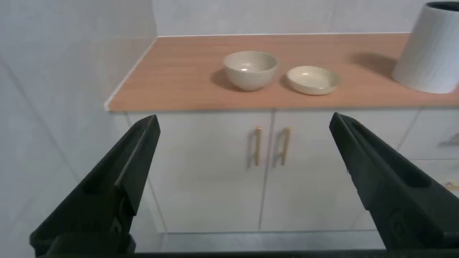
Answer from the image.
I need the width of the small bowl seen at (251, 65). No need to be exact.
Answer: 5 inches.
What is the distance between the camera and the small bowl seen at (251, 65)? No need to be exact.
Answer: 26 inches.
Say the depth of the handle seen at (287, 129). No need to be exact.
Answer: 25 inches.
